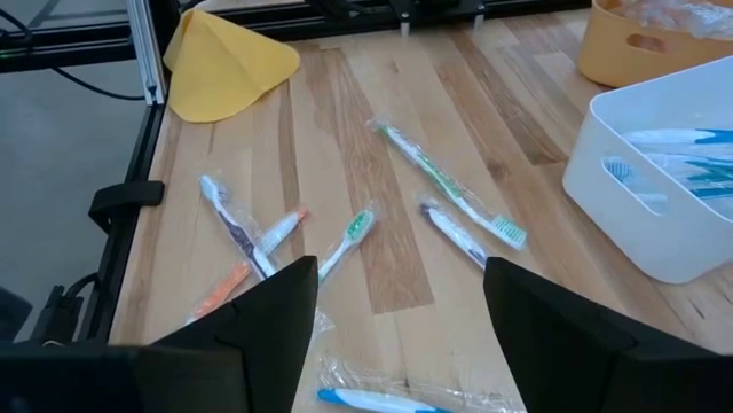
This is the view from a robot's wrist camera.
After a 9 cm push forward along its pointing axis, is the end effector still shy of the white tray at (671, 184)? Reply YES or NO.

YES

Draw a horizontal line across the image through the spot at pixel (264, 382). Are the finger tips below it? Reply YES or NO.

NO.

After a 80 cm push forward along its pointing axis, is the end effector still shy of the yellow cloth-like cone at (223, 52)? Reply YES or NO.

NO

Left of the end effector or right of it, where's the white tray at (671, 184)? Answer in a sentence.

To center on the white tray at (671, 184), the arm must translate right.

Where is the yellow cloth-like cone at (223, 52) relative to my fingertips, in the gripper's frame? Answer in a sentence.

The gripper should go 6 in left, 3 in up and 13 in forward.

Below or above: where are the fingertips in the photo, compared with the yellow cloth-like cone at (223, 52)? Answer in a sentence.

The fingertips appear below the yellow cloth-like cone at (223, 52) in the photo.

